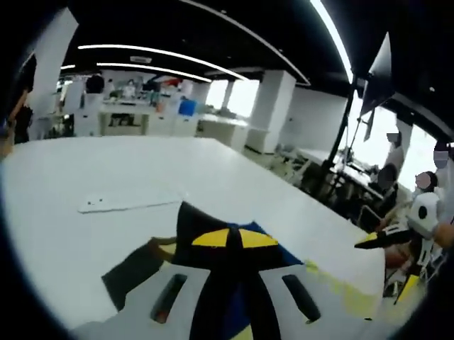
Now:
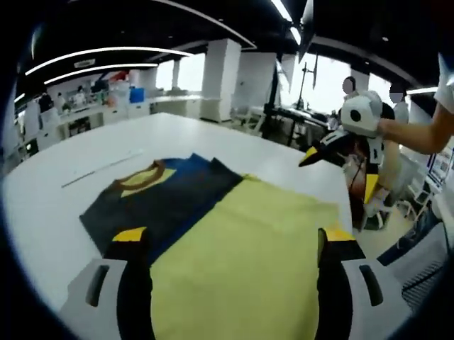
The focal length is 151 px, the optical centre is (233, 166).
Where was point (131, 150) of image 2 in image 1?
[174, 189]
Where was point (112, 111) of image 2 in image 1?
[159, 117]
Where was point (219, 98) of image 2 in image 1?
[267, 130]
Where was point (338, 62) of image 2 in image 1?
[385, 110]
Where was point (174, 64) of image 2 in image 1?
[228, 85]
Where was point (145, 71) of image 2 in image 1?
[198, 84]
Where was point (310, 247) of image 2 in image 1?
out of view
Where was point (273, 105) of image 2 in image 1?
[332, 164]
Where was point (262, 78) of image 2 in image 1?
[311, 118]
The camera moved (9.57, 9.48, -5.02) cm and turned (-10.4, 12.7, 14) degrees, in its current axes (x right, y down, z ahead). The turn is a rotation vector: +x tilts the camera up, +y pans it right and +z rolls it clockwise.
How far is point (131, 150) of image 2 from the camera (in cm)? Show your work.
Match in image 1: (174, 189)
Lens distortion: too large to triangulate
Estimated depth ~ 40.0 cm
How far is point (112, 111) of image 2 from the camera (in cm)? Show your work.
Match in image 1: (159, 117)
Lens distortion: too large to triangulate
Estimated depth ~ 151.2 cm
